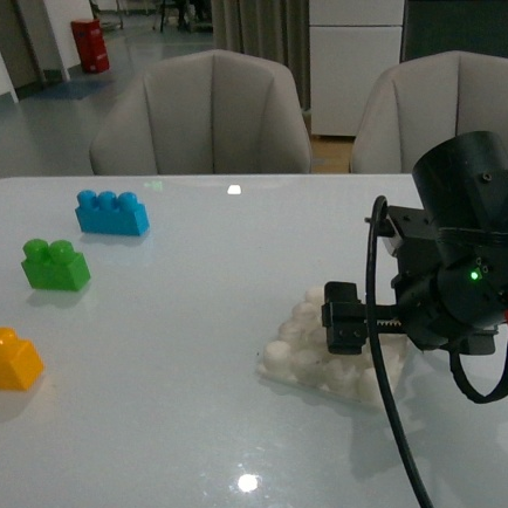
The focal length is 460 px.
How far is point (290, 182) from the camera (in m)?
1.03
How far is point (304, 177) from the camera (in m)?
0.97
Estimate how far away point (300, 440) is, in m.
0.39
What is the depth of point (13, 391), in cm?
43.8
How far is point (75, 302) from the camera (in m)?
0.55
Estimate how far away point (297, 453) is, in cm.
37.3
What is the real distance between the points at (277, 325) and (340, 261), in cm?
18.9
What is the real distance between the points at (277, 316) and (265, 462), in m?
0.15
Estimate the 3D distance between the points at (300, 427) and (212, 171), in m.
0.82
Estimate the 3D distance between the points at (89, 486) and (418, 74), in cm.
99.1
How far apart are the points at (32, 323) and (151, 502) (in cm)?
29.4
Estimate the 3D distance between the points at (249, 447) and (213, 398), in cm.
6.3
